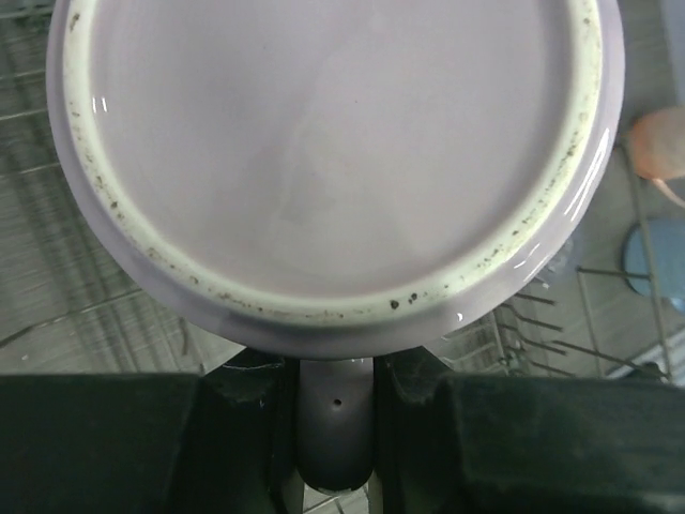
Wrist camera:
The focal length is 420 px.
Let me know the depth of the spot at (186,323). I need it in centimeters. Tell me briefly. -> 37.0 centimetres from the camera.
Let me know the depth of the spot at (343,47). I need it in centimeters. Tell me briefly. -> 7.0 centimetres from the camera.
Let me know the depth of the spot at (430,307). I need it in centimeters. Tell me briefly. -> 6.8 centimetres from the camera.
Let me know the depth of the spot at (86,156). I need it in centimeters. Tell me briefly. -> 7.0 centimetres from the camera.
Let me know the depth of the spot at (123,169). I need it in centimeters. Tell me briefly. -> 7.1 centimetres from the camera.
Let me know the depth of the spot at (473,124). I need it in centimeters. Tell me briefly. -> 6.8 centimetres from the camera.
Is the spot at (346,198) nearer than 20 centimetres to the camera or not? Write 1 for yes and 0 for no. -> 1
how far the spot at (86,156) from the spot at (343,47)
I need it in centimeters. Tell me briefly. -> Around 4.7 centimetres.
